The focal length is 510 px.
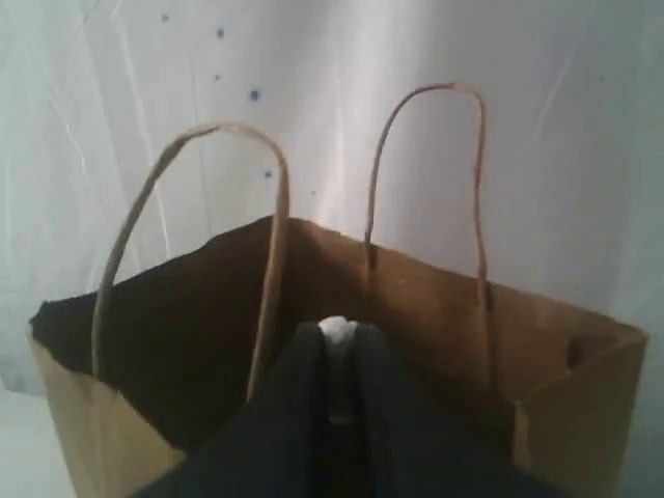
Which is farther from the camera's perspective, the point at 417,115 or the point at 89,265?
the point at 89,265

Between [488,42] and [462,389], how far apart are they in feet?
0.899

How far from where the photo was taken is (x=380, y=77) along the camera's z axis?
1.458ft

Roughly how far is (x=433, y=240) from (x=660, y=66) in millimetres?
220

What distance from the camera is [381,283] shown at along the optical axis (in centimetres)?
28.5

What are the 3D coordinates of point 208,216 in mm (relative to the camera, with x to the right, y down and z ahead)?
(-135, -12, 561)

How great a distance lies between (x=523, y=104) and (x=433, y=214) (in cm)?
12.1

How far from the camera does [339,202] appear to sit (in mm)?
501

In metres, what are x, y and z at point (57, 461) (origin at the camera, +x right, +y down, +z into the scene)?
(-0.257, 0.220, 0.485)

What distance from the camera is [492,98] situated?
0.421m

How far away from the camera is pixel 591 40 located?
38.6 cm

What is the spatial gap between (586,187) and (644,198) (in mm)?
43

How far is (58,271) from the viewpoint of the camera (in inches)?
26.33

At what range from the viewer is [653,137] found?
39.5cm

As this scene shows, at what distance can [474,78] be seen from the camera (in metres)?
0.420

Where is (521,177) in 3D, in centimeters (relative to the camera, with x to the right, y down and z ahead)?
(16.2, -4.2, 43.6)

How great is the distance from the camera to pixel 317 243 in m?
0.294

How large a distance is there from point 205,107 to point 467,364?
0.363m

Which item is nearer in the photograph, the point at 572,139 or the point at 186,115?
the point at 572,139

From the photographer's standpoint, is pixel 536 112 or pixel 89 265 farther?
pixel 89 265

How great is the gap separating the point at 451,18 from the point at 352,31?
0.273 ft
